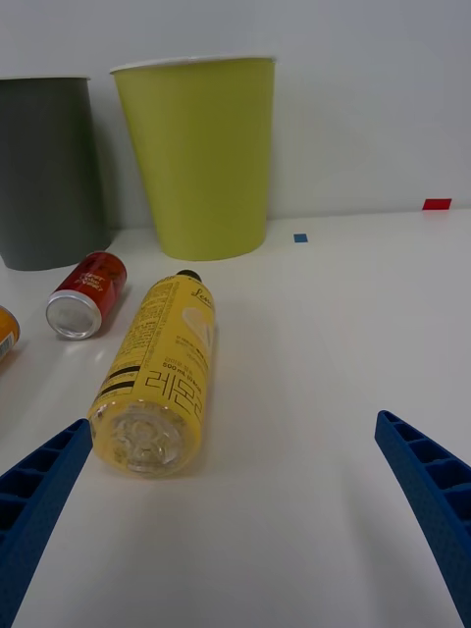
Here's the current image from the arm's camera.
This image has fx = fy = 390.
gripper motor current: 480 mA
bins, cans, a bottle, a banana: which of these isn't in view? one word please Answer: banana
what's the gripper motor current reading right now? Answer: the gripper motor current is 480 mA.
What's the depth to the light green bin at pixel [201, 158]? Answer: 45.2 cm.
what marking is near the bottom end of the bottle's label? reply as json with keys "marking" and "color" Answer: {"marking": "stripes", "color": "black"}
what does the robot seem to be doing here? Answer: sorting containers into bins
